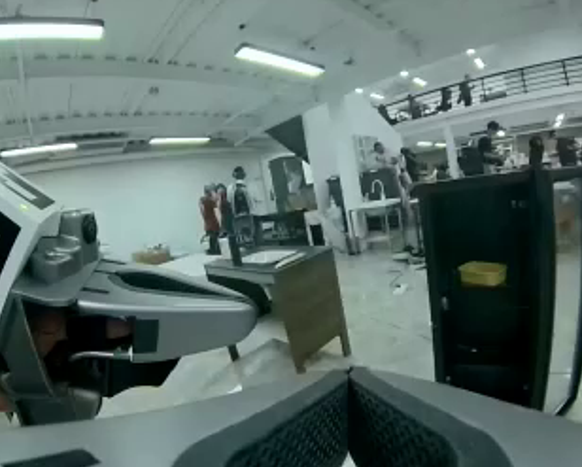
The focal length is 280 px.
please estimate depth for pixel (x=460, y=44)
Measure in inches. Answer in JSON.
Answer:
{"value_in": 114.7}
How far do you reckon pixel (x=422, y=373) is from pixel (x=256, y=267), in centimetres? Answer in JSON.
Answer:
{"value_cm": 111.1}
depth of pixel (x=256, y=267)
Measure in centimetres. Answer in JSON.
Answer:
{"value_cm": 155.9}
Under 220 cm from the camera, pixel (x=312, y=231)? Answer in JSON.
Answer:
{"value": false}
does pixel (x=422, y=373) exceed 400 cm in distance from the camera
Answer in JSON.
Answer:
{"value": false}
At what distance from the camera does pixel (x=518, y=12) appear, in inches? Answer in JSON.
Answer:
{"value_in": 83.1}
